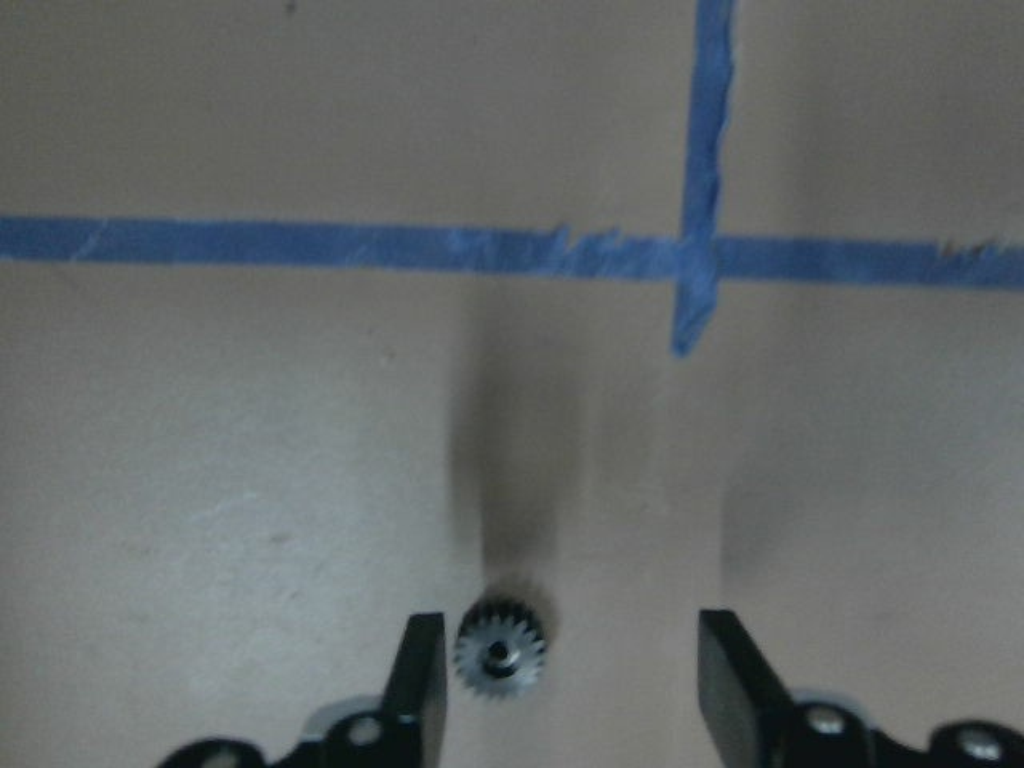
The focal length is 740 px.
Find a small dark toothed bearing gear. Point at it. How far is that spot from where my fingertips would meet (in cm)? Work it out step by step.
Where the fingertips would meet: pixel (570, 651), depth ≈ 16.0 cm
Small dark toothed bearing gear: pixel (500, 647), depth ≈ 17.8 cm
Forward = object depth − fingertip depth = 17.8 − 16.0 = 1.8 cm
Right of the fingertips ≈ -1.5 cm
Down from the fingertips ≈ 0.5 cm
Straight-line distance = √(forward² + right² + down²) = √(1.8² + (-1.5)² + 0.5²) = 2.4 cm
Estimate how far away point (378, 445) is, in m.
0.178
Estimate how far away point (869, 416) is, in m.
0.176
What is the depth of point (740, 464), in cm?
17.8
